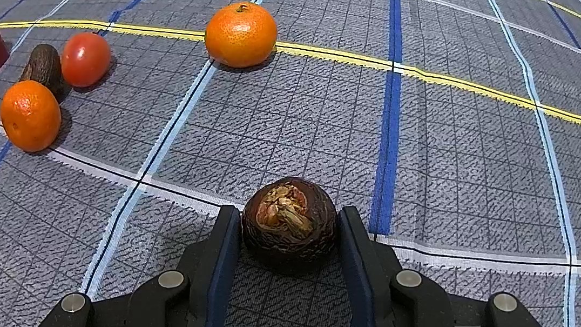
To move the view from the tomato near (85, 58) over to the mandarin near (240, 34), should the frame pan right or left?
right
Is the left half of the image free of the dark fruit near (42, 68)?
no
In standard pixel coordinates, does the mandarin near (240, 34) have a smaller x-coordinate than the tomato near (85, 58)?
no
